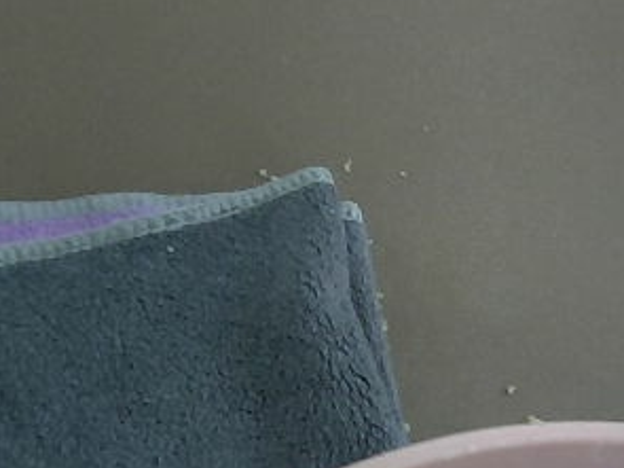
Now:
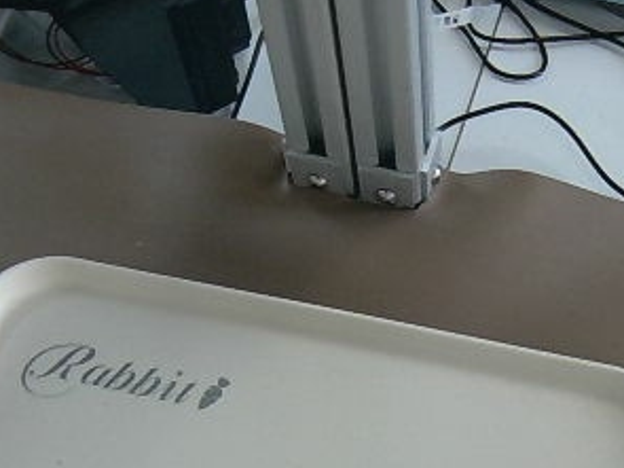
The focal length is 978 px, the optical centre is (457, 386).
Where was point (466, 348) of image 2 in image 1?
out of view
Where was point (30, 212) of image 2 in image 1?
out of view
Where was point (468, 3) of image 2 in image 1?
out of view
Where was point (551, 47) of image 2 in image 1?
out of view
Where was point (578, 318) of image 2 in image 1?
out of view
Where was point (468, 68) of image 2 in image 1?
out of view
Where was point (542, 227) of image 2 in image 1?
out of view
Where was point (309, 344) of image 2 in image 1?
out of view
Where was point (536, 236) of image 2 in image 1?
out of view
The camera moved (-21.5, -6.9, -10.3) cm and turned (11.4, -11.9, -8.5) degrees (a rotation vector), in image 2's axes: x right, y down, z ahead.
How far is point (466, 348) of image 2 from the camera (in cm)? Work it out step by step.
In image 1: out of view, so can't triangulate
Estimated depth ≈ 41.4 cm
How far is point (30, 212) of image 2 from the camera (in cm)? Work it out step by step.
In image 1: out of view, so can't triangulate
Estimated depth ≈ 45.8 cm
